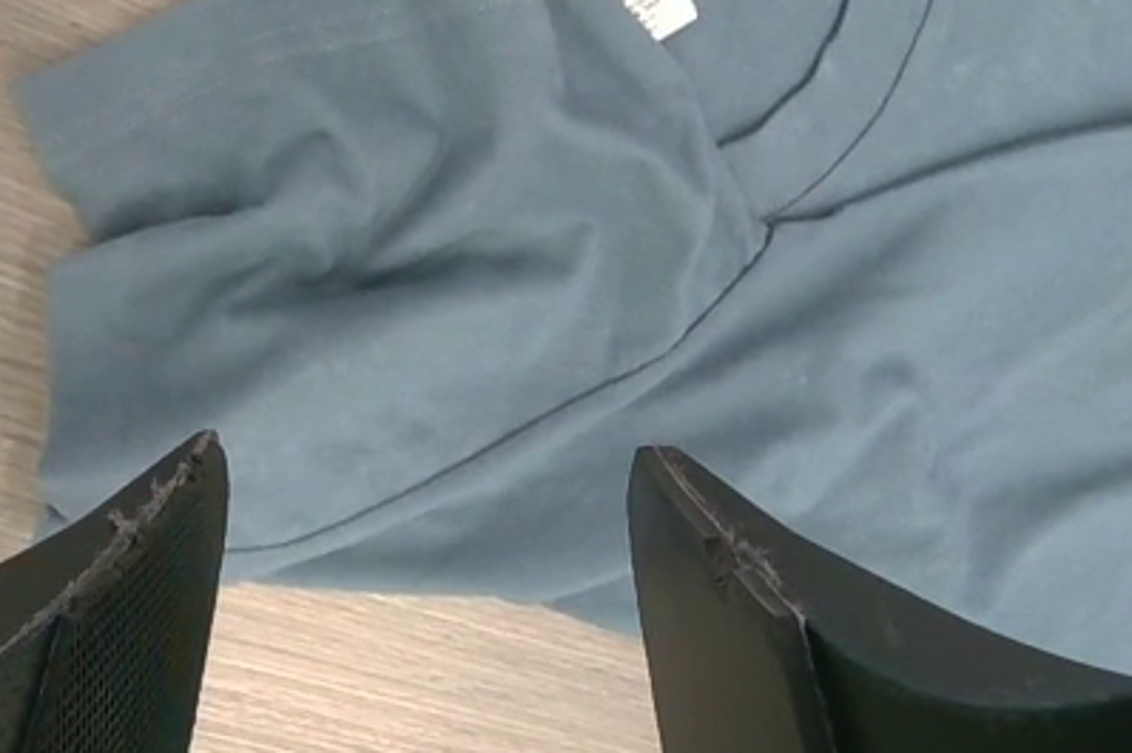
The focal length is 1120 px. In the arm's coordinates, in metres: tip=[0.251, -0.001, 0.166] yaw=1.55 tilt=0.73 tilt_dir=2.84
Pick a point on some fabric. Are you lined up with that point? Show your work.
Fabric: pixel (965, 237)
Going straight down, the gripper lands at: (304, 297)
Gap right in the image ≈ 0.203 m
Gap up in the image ≈ 0.010 m
Image right, in the arm's axes = (cos(yaw), sin(yaw)) = (cos(1.55), sin(1.55)) = (0.021, 1.000)
Image up, in the arm's axes = (-sin(yaw), cos(yaw)) = (-1.000, 0.021)
Move = gap right × image right + gap up × image up = 0.203 × (0.021, 1.000) + 0.010 × (-1.000, 0.021) = (-0.006, 0.203) m
Goal = tip + move = (0.251, -0.001) + (-0.006, 0.203) = (0.245, 0.202) m
Length of the move = √((-0.006)² + 0.203²) = 0.203 m
Lined up (within 0.02 m)? 0.203 ≥ 0.02, so no
